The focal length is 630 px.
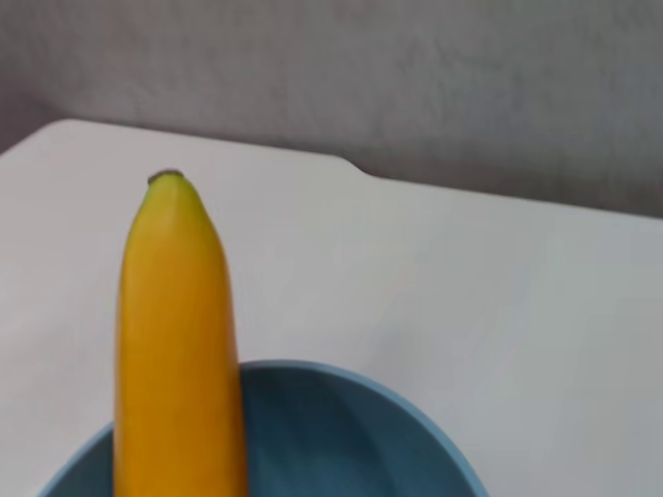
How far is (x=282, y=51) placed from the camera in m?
0.55

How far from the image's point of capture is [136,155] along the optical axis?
667mm

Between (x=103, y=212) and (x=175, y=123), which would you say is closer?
(x=103, y=212)

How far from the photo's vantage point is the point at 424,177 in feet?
1.91

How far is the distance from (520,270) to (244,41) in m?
0.31

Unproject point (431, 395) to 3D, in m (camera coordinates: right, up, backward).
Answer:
(0.054, -0.085, -0.368)

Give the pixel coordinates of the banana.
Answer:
(177,331)

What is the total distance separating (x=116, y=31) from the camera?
0.62 metres

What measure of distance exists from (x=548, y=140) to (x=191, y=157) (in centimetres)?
34.9

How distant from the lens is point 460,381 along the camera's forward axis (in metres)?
0.37

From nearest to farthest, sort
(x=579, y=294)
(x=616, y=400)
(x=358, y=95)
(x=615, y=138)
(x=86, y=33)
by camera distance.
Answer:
1. (x=616, y=400)
2. (x=579, y=294)
3. (x=615, y=138)
4. (x=358, y=95)
5. (x=86, y=33)

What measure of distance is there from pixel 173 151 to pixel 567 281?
0.42 meters

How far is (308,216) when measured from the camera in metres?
0.53

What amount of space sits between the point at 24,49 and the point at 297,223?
405 millimetres

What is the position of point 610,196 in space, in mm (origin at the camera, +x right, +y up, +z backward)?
(220, 44, -511)

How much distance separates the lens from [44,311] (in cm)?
48.4

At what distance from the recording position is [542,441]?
0.34 meters

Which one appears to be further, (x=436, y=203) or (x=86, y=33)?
(x=86, y=33)
